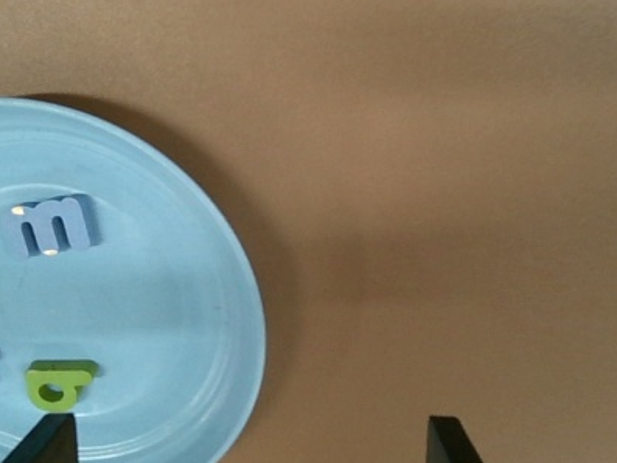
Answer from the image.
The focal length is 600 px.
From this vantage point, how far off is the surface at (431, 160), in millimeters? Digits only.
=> 256
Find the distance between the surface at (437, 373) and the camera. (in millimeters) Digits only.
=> 290
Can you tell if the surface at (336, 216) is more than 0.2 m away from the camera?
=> yep
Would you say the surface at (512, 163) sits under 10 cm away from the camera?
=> nope
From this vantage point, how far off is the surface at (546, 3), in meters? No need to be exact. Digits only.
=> 0.24
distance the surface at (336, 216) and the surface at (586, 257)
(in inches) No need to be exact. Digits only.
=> 4
